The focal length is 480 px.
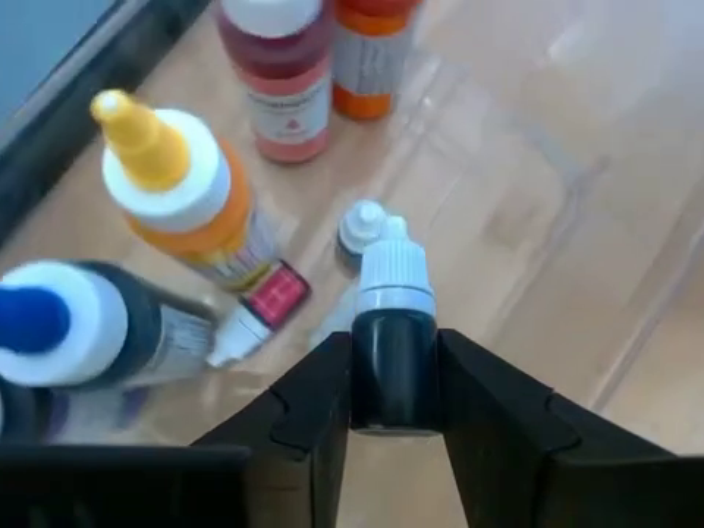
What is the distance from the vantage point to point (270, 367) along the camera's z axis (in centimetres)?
19.7

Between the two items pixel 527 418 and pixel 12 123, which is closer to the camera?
pixel 527 418

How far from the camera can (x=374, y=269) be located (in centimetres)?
10.8

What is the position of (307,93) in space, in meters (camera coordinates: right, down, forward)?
(-0.016, -0.058, 0.162)

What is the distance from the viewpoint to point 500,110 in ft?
0.756

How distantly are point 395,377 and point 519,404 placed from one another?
0.029 metres

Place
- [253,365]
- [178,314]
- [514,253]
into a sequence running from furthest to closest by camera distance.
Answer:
1. [514,253]
2. [253,365]
3. [178,314]

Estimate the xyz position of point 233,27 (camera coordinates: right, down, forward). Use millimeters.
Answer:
(-34, -68, 136)

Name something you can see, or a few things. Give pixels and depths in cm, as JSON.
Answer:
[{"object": "dark bottle", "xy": [392, 330], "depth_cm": 9.8}]

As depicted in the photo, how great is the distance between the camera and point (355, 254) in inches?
7.60

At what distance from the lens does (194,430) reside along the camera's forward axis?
0.188 meters

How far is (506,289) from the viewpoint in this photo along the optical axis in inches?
8.41

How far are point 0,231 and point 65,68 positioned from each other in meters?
0.079

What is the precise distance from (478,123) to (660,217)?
94 millimetres

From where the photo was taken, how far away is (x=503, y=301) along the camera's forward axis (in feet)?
0.697

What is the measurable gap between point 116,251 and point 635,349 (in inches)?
9.11

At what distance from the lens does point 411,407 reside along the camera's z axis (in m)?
0.092
